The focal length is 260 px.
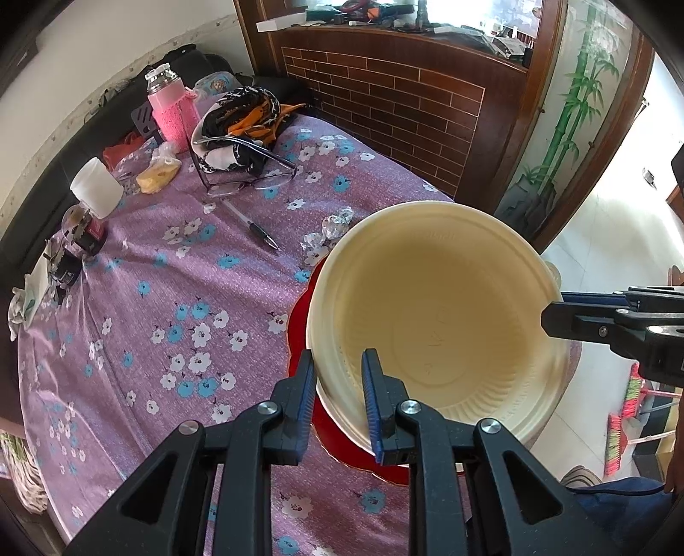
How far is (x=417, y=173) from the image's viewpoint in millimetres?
947

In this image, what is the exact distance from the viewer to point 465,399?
0.451 ft

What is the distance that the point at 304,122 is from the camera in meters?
0.368

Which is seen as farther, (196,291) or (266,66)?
(266,66)

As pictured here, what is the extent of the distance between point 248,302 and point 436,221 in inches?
7.40

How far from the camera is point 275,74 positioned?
1065mm

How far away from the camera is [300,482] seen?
174mm

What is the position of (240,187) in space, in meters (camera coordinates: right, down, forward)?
(-0.135, -0.134, 0.318)

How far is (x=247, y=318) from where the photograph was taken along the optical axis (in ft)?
0.793

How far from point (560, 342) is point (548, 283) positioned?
1.43 inches

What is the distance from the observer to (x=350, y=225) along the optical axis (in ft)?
0.897

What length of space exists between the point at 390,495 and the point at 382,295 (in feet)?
0.541

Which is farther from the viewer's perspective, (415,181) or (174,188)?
(174,188)

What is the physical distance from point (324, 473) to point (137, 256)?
0.358 meters

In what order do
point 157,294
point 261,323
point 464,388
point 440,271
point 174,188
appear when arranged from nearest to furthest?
point 464,388 < point 440,271 < point 261,323 < point 157,294 < point 174,188

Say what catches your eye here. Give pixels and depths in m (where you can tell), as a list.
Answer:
- patterned scarf [244,111]: 0.307 m
- pink bottle [171,107]: 0.303 m
- brick-patterned wooden partition [406,94]: 0.677 m
- white jar [96,188]
- pen [257,227]: 0.282 m
- cream plastic bowl [436,308]: 0.160 m

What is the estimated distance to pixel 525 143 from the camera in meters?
0.593

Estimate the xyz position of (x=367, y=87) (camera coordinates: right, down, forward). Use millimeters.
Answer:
(93, -720, 745)
